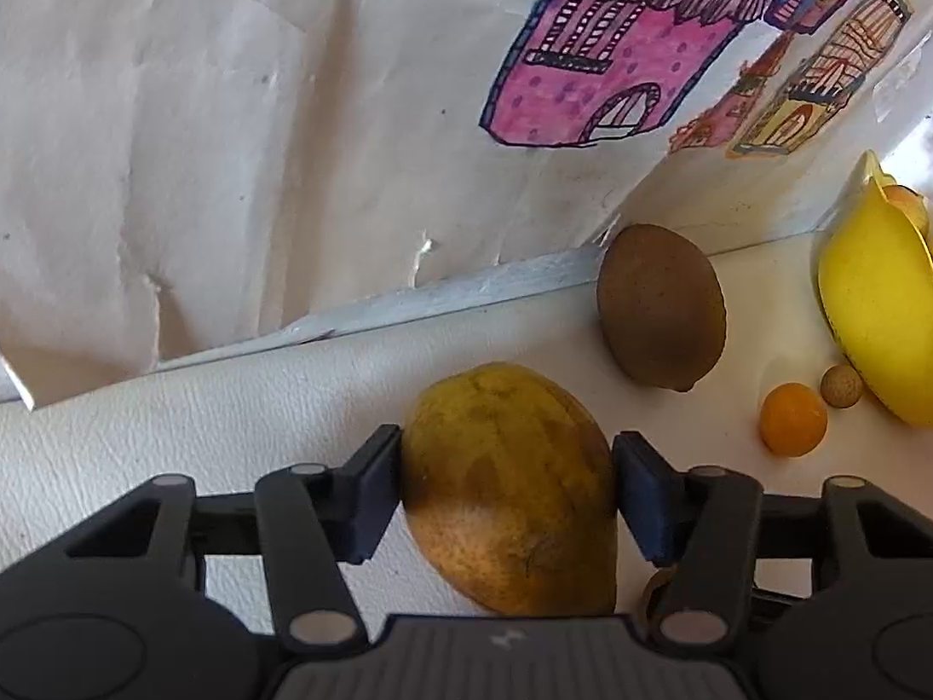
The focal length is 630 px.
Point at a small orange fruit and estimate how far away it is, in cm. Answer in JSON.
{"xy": [792, 421], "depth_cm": 26.5}
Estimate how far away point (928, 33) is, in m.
0.25
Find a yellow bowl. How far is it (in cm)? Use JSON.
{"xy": [916, 348], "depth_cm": 33.4}
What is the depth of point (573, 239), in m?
0.21
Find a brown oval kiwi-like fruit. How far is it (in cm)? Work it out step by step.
Position in the image: (660, 302)
Endpoints: (662, 228), (662, 387)
Size in pixels = 387 - 228 = 159 px
Physical size ~ 6.1 cm
Distance = focal length * physical size / size in pixels = 630 * 6.1 / 159 = 24.2 cm
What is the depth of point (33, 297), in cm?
7.2
